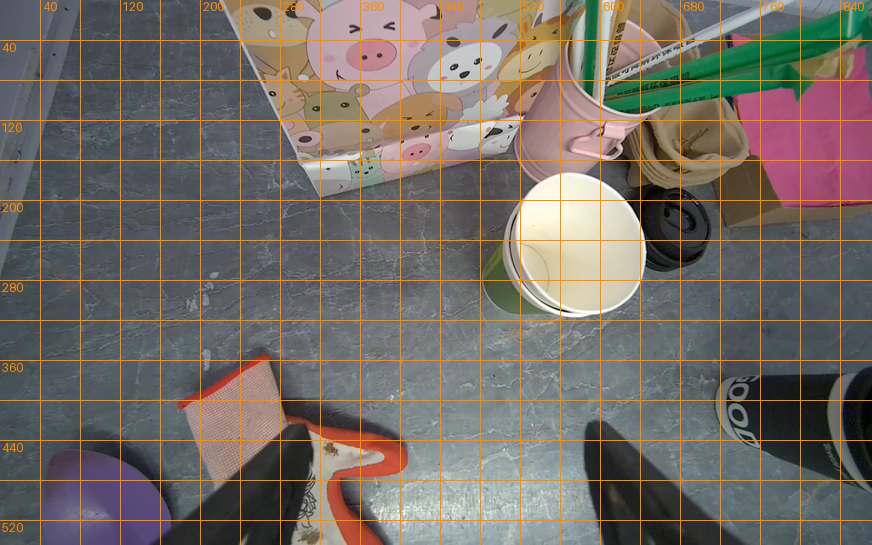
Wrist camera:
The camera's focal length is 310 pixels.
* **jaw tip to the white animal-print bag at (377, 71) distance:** 18.3 cm
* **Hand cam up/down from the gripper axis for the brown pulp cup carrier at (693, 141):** Up
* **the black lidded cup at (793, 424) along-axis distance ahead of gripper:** 10.9 cm
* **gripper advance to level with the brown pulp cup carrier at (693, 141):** 29.8 cm
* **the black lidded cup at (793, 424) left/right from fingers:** Right: 29.5 cm
